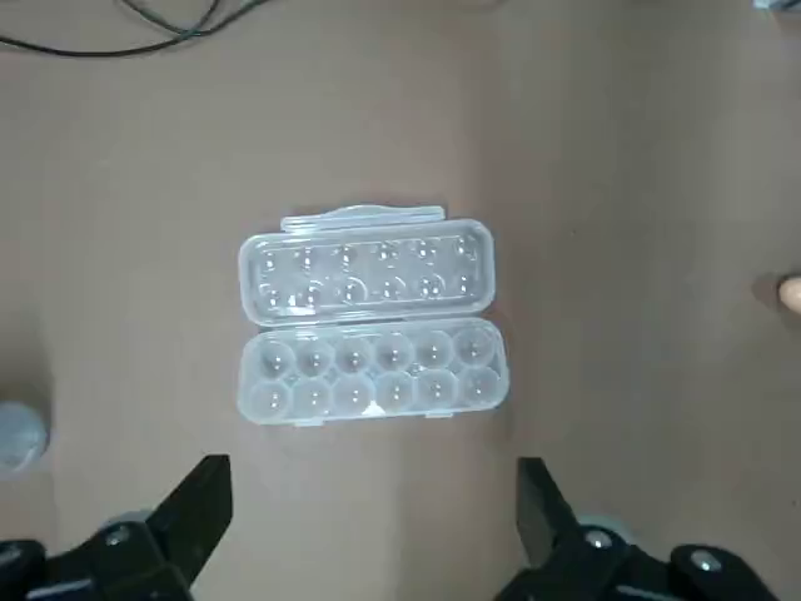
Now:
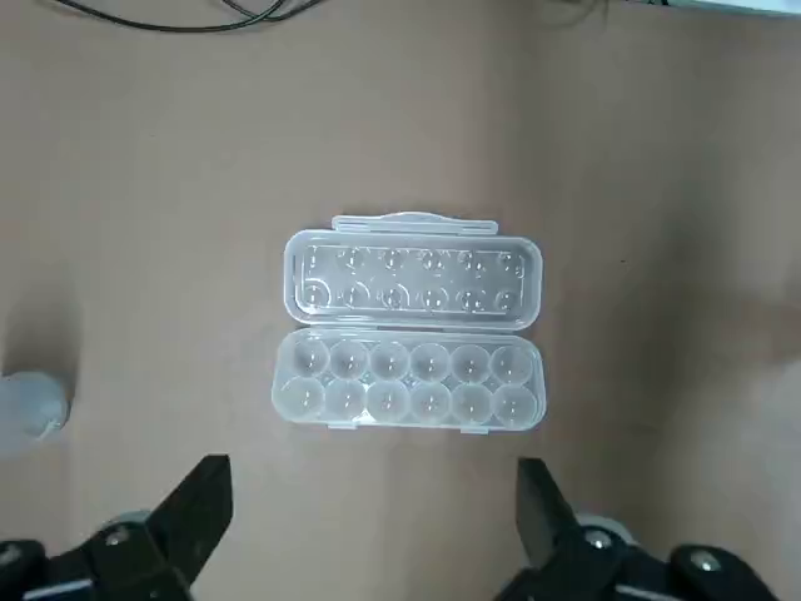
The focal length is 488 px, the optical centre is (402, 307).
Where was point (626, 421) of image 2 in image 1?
[595, 390]
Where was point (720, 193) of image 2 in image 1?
[663, 154]
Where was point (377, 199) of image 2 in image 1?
[324, 198]
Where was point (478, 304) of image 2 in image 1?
[435, 290]
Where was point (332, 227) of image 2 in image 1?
[282, 229]
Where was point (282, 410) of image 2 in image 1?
[249, 413]
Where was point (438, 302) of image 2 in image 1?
[396, 292]
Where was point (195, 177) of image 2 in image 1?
[146, 195]
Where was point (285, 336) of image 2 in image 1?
[248, 341]
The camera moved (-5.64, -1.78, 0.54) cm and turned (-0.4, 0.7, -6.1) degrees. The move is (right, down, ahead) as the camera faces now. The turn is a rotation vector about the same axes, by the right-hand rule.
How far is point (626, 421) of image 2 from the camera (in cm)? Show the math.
Same point in image 1: (595, 390)
Lens distortion: small
Corrected for the turn = (595, 390) rotated by (0.4, -0.7, 6.1) degrees = (578, 406)
Disparity in x = 578 - 626 = -48 px
Pixels from centre = 578 - 402 = 176 px
Depth = (focal length * move right - pixels from centre * move ahead) / disparity = (488 * (-5.64) - 176 * 0.54) / (-48) = (-2752.32 - 95.04) / (-48) = -2847.36 / (-48) = 59.3 cm
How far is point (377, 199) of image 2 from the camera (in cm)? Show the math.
Same point in image 1: (324, 198)
Lens distortion: small
Corrected for the turn = (324, 198) rotated by (0.4, -0.7, 6.1) degrees = (330, 186)
Disparity in x = 330 - 377 = -47 px
Pixels from centre = 330 - 402 = -72 px
Depth = (focal length * move right - pixels from centre * move ahead) / disparity = (488 * (-5.64) - (-72) * 0.54) / (-47) = (-2752.32 - (-38.88)) / (-47) = -2713.44 / (-47) = 57.7 cm
